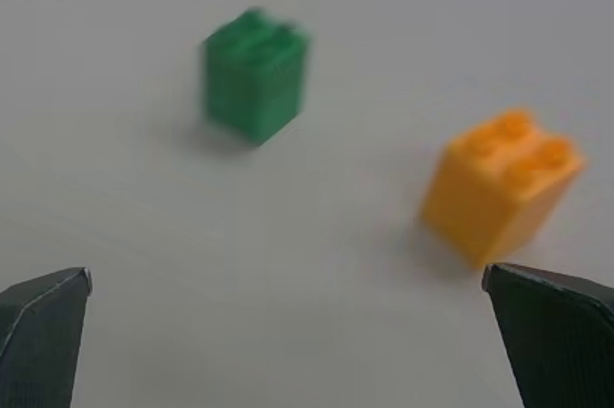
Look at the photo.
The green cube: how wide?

4 cm or so.

